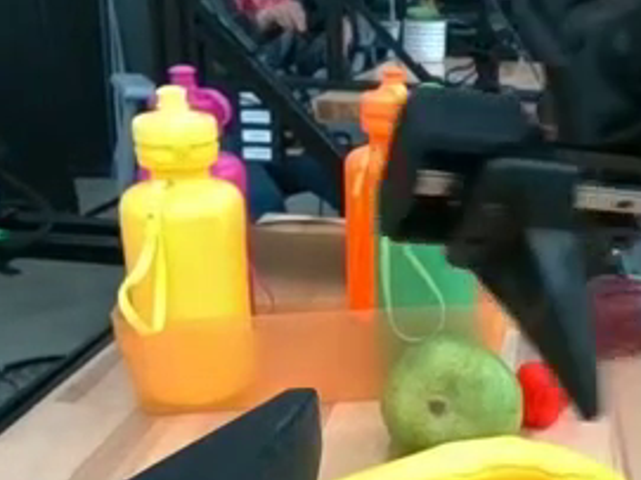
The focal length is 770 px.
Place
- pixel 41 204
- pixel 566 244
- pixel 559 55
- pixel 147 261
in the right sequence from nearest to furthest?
pixel 566 244 < pixel 559 55 < pixel 147 261 < pixel 41 204

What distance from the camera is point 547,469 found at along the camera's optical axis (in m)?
0.374

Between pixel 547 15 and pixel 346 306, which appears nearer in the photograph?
pixel 547 15

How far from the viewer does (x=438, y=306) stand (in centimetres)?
48.5

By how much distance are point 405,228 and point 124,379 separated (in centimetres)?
34.6

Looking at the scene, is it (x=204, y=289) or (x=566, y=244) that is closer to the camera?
(x=566, y=244)

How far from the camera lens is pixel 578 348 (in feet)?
0.708

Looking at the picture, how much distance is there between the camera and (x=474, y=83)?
1712 mm

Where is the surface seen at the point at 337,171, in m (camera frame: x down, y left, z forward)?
(-0.058, -0.017, 0.673)

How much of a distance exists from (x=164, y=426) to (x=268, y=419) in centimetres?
42.0

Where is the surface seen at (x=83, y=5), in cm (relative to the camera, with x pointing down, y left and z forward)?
(-102.3, 100.7, 374.2)

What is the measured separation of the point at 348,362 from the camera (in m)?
0.498

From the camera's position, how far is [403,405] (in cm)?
42.1

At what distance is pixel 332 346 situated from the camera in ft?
1.620

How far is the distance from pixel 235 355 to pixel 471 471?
6.86 inches

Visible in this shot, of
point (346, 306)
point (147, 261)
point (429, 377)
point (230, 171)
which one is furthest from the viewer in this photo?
point (346, 306)

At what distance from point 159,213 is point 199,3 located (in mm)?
267

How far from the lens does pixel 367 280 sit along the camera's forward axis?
569mm

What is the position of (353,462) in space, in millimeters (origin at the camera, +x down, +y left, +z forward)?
(129, -20, 445)

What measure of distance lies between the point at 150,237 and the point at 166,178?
36mm

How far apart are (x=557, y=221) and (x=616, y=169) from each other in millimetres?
37

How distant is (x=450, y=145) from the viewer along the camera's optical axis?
0.740 feet

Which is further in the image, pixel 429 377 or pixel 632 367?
pixel 632 367
